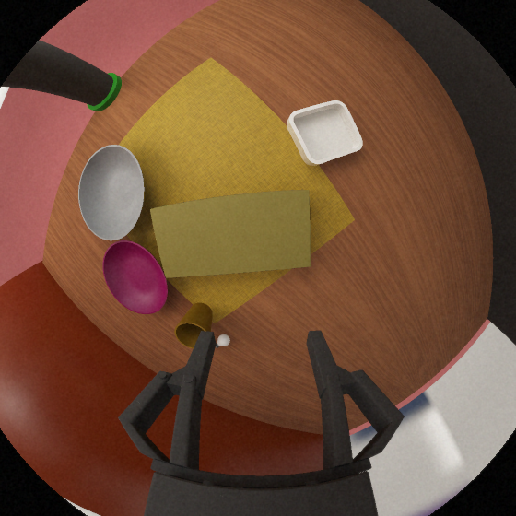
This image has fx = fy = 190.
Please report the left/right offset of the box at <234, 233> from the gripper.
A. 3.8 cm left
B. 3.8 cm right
A
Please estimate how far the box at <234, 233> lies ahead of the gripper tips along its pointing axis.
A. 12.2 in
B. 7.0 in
B
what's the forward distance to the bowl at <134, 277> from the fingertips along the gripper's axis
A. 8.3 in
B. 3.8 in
A
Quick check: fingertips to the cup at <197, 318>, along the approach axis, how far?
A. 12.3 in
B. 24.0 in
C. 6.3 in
C
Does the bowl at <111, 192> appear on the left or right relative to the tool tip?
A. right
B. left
B
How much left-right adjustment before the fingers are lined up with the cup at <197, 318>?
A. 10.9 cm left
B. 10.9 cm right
A
